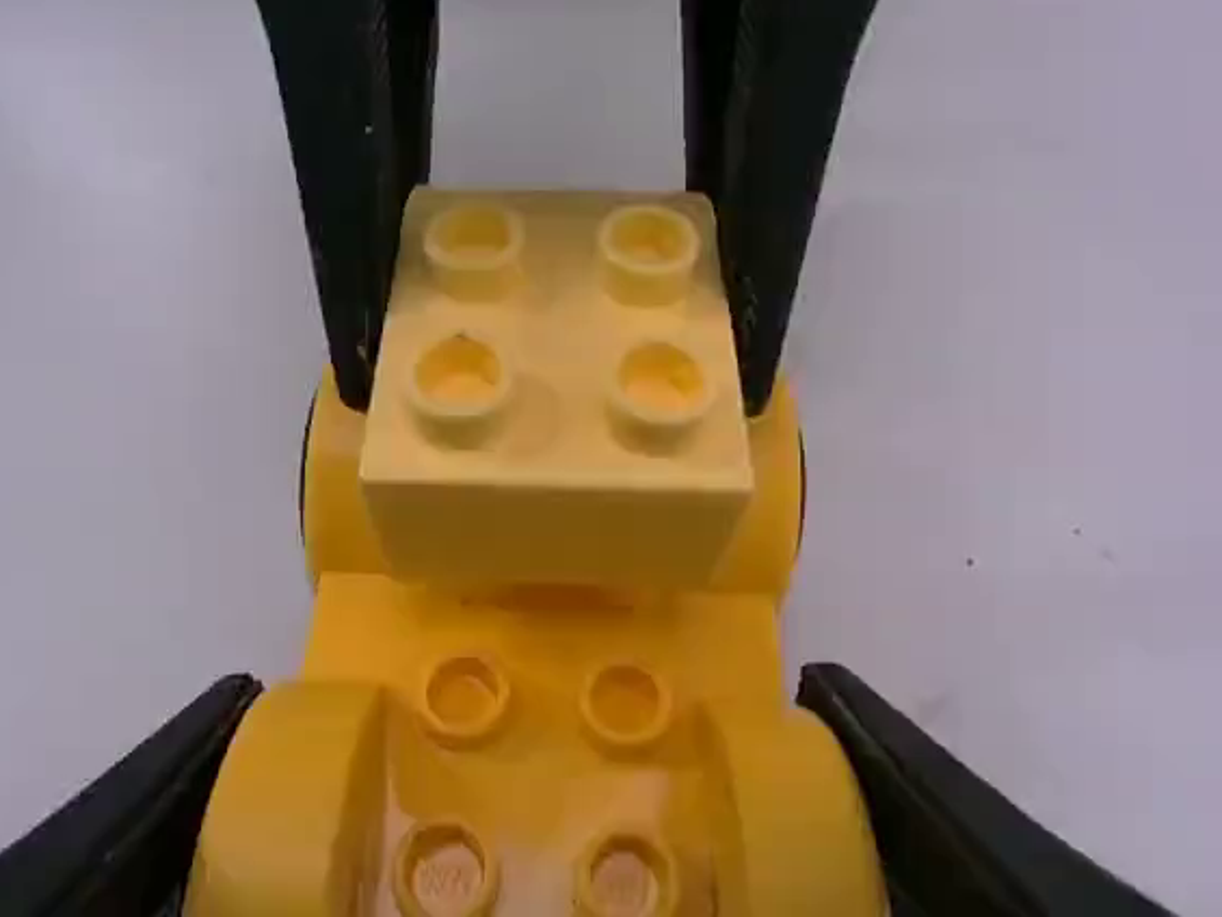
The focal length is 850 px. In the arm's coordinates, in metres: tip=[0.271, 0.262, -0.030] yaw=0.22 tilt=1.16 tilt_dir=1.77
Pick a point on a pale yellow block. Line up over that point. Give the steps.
Pale yellow block: at (559, 379)
Where the gripper would land: (538, 718)
Gap right in the image ≈ -0.001 m
Gap up in the image ≈ 0.016 m
Image right, in the arm's axes = (cos(yaw), sin(yaw)) = (cos(0.22), sin(0.22)) = (0.976, 0.218)
Image up, in the arm's axes = (-sin(yaw), cos(yaw)) = (-0.218, 0.976)
Move = gap right · image right + gap up · image up = -0.001 · (0.976, 0.218) + 0.016 · (-0.218, 0.976) = (-0.004, 0.015) m
Goal = tip + move = (0.271, 0.262) + (-0.004, 0.015) = (0.267, 0.277) m
Length of the move = √((-0.004)² + 0.015²) = 0.016 m
Lined up already (within 0.02 m)? 0.016 < 0.02, so yes
